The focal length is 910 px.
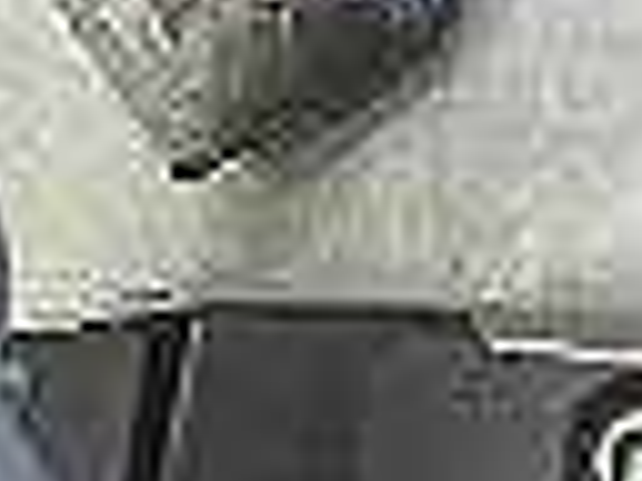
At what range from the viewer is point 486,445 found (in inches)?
19.57

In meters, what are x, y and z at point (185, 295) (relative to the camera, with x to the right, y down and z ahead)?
(-0.146, 0.059, 0.988)

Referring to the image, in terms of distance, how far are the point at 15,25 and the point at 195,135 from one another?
0.537m

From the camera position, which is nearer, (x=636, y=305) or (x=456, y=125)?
(x=636, y=305)

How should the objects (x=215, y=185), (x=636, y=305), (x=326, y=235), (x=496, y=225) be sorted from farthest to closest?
(x=215, y=185) → (x=326, y=235) → (x=496, y=225) → (x=636, y=305)

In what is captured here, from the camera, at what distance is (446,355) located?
1.714ft

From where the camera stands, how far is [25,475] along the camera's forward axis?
416mm

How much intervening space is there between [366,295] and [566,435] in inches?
15.77

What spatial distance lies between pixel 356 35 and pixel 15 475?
0.451 metres

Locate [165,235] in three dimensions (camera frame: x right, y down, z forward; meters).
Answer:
(-0.172, -0.007, 1.011)

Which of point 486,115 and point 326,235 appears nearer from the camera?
point 486,115

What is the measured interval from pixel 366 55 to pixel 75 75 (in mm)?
507

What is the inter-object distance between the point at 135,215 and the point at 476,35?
44.9 cm

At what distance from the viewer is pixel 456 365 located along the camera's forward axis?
0.518m

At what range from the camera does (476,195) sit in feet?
2.632

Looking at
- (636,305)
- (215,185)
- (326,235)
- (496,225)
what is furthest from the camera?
(215,185)

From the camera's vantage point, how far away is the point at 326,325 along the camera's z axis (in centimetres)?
63.5

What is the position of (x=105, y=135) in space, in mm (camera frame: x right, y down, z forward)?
(-257, -127, 1079)

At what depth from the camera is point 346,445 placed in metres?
0.594

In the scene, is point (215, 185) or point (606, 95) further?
point (215, 185)

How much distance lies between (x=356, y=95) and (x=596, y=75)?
206mm

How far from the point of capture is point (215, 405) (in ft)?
2.191

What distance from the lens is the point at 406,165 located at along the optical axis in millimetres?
844
